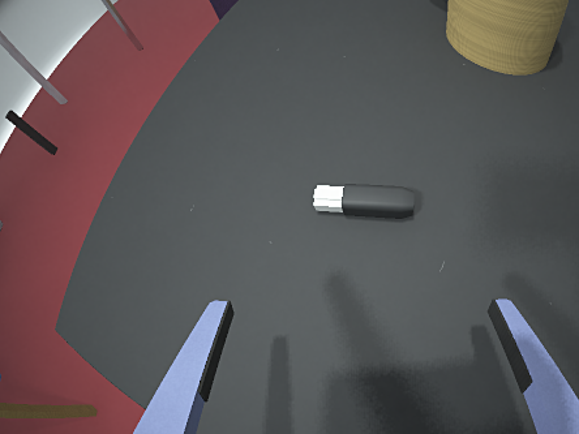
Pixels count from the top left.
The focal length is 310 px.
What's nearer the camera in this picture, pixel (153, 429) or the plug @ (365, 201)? pixel (153, 429)
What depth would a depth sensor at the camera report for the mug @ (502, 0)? 12.4 cm
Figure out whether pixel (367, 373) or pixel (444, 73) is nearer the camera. pixel (367, 373)
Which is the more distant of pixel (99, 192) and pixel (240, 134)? pixel (99, 192)
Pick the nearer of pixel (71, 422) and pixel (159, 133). pixel (159, 133)
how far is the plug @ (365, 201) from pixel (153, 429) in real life 12.8 cm
